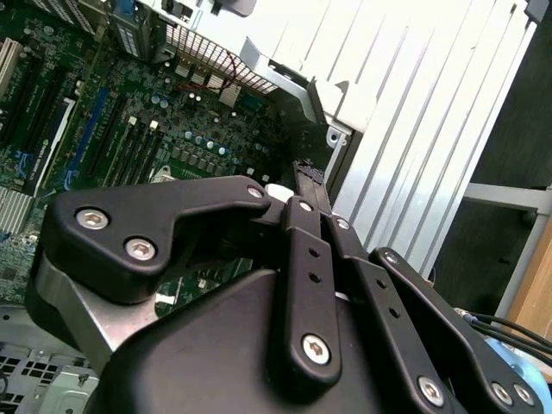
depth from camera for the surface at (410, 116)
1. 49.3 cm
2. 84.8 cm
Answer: 1.
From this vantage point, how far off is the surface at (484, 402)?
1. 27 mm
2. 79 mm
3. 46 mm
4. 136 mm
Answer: 2.
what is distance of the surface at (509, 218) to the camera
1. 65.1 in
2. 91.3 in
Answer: 1.
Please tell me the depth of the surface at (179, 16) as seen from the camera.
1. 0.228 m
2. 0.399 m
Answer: 1.
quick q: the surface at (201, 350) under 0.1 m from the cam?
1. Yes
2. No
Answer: 1.
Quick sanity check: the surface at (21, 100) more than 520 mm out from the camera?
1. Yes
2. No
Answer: 2.
